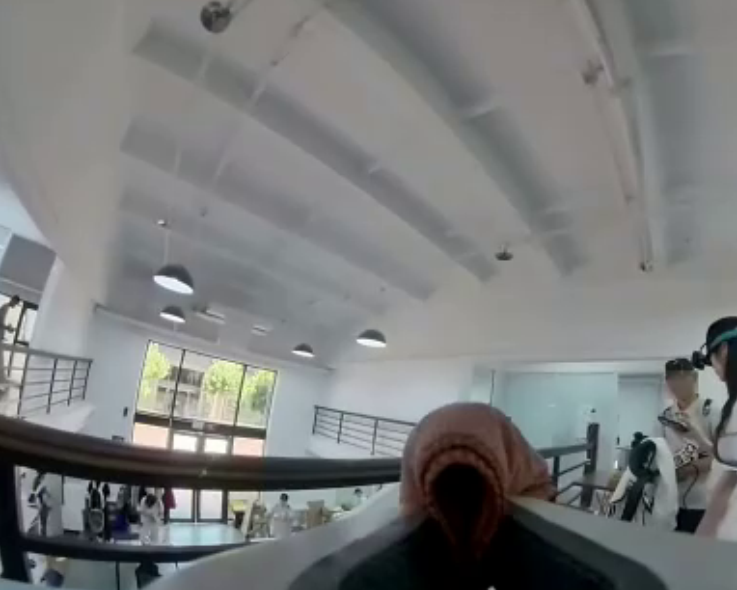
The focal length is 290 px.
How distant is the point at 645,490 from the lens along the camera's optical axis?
0.645 meters

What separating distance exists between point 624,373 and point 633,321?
5.954ft

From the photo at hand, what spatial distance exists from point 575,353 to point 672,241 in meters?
2.129

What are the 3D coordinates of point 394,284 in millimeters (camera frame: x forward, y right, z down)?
(5589, 482, -207)

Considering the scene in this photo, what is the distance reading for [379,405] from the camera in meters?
6.274

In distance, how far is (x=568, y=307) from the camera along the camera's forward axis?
149.01 inches

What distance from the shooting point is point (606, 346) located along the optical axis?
3104mm

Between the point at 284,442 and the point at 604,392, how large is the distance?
7.475 m

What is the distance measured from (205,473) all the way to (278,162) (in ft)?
12.532

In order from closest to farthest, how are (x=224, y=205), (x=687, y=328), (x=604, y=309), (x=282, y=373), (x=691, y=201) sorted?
1. (x=691, y=201)
2. (x=687, y=328)
3. (x=604, y=309)
4. (x=224, y=205)
5. (x=282, y=373)

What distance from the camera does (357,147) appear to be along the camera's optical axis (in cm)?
340.5

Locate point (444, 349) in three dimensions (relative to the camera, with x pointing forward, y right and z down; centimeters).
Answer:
(525.5, 140.2, 101.9)

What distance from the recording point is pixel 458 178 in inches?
132.85

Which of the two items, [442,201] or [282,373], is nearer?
[442,201]

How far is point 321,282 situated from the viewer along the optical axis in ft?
20.085

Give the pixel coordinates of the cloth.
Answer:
[464,465]

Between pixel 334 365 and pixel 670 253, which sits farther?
pixel 334 365

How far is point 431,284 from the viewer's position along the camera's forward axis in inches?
232.51
